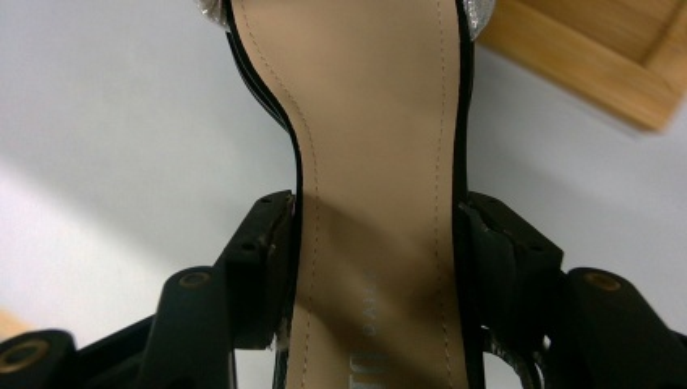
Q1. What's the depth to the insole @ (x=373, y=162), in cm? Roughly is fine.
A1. 9 cm

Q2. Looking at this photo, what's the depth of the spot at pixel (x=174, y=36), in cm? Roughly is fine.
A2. 18 cm

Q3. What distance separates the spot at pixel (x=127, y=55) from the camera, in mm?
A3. 183 mm

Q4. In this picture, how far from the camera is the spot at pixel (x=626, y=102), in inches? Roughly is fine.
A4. 6 in

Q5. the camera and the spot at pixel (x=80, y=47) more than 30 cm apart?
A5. nope

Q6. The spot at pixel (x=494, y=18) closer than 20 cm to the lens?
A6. yep

